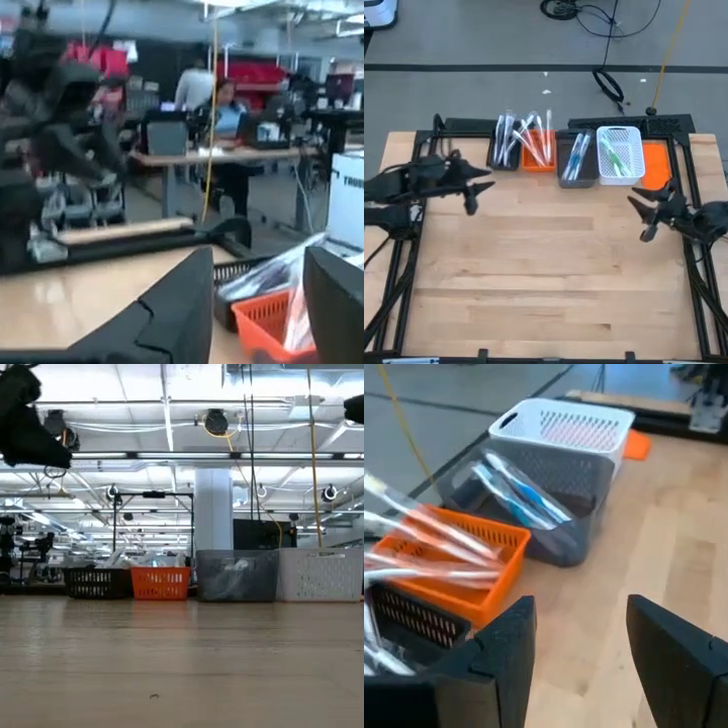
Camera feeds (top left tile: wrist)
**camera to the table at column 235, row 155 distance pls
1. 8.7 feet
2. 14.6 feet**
1

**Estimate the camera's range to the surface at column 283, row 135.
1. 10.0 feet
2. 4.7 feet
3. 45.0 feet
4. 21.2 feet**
1

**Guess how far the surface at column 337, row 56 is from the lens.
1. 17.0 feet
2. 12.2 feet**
1

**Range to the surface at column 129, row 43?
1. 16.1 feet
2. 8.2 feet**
1

